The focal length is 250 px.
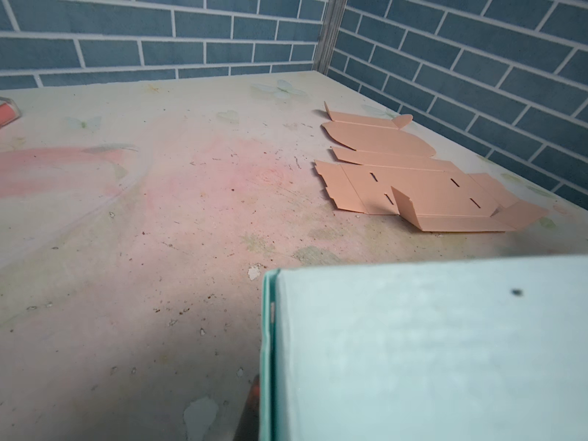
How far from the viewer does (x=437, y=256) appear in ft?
0.921

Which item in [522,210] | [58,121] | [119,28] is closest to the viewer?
[58,121]

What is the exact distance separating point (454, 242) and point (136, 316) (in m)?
0.333

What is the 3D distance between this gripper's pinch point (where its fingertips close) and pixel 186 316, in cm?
10.3

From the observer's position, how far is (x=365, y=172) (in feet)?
1.213

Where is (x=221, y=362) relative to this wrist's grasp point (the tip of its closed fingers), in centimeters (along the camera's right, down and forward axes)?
(-3.8, 2.8, 6.2)

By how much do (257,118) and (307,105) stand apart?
5.59 inches

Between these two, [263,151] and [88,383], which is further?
[263,151]

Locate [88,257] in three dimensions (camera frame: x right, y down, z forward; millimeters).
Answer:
(-161, 27, 177)

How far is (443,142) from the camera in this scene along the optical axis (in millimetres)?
545

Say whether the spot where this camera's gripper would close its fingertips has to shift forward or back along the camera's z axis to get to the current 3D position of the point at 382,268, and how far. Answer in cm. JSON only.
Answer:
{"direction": "back", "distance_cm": 2.3}

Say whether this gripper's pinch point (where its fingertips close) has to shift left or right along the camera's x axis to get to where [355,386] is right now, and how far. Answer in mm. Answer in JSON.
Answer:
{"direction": "right", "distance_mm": 21}

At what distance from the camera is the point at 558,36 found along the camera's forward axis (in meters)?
0.480

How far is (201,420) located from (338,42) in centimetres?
83.8

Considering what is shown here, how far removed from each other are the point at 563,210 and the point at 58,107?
2.519 feet

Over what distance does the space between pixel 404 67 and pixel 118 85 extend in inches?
24.09

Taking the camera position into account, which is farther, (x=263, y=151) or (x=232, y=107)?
(x=232, y=107)

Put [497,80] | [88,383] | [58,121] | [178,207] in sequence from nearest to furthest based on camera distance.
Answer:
1. [88,383]
2. [178,207]
3. [58,121]
4. [497,80]

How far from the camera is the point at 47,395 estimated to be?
116mm

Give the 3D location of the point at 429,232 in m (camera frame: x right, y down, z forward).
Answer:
(0.157, 0.015, 0.307)

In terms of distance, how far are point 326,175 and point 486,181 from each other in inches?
11.49

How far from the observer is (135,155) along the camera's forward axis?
0.278m

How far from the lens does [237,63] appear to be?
1.904 ft

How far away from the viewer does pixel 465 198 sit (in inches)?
15.30

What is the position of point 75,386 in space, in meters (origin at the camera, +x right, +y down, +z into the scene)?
(-0.124, 0.087, 0.122)

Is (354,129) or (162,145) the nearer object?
(162,145)

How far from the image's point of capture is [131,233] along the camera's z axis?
202 mm
